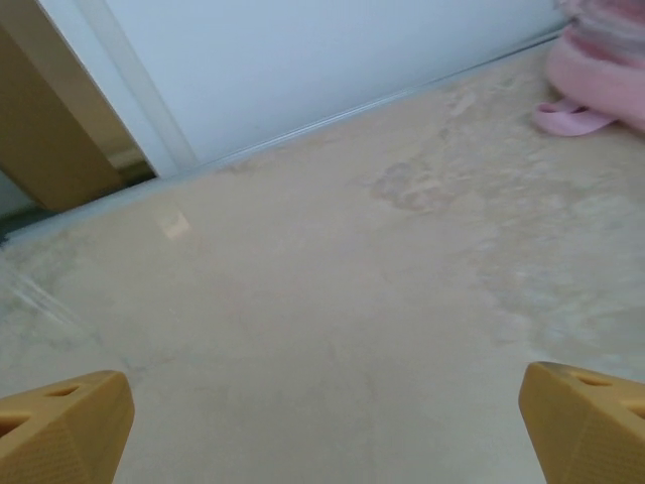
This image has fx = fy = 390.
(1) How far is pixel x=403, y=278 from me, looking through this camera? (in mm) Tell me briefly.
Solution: Maybe 307 millimetres.
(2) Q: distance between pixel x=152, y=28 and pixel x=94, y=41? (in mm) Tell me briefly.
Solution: Approximately 68 millimetres.
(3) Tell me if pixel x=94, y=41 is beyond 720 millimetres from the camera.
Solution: No
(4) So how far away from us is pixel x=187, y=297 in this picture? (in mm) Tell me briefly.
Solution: Around 351 millimetres.
